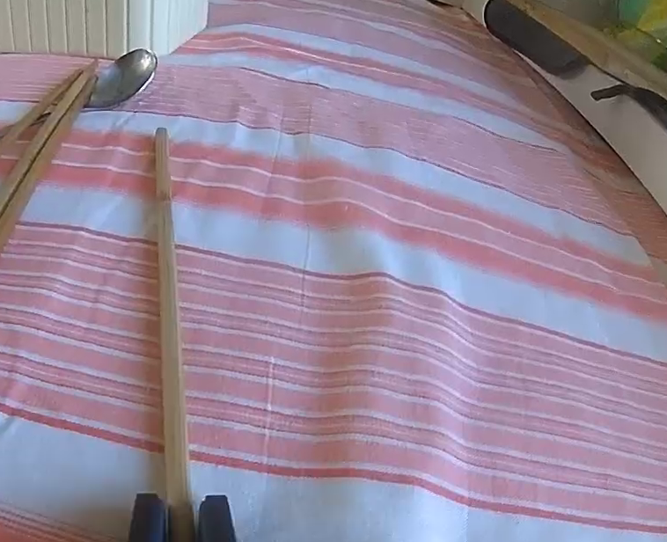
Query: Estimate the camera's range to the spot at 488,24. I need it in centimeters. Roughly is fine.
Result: Somewhere near 65 cm.
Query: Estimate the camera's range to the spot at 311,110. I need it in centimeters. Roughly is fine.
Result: Somewhere near 31 cm.
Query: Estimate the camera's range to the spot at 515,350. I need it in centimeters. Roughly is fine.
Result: Somewhere near 19 cm.
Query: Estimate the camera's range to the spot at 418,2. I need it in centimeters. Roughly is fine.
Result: Somewhere near 73 cm.
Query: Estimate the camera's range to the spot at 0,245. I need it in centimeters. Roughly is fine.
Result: Somewhere near 16 cm.
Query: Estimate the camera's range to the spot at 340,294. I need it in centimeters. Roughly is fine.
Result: Somewhere near 19 cm.
